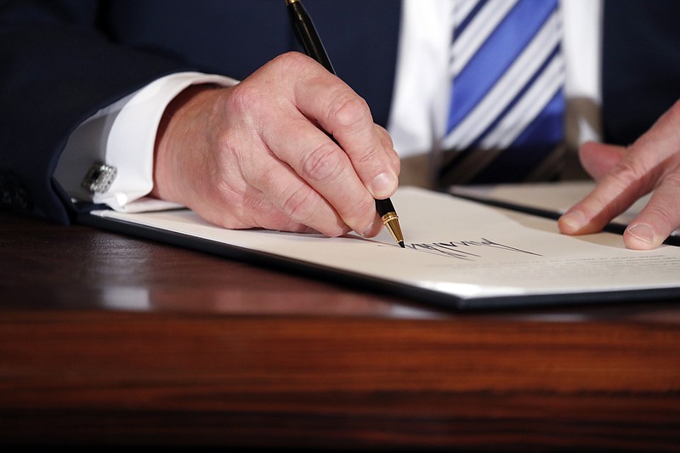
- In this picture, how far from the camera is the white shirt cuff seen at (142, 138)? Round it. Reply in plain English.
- In this image, the depth of the white shirt cuff seen at (142, 138) is roughly 57 cm.
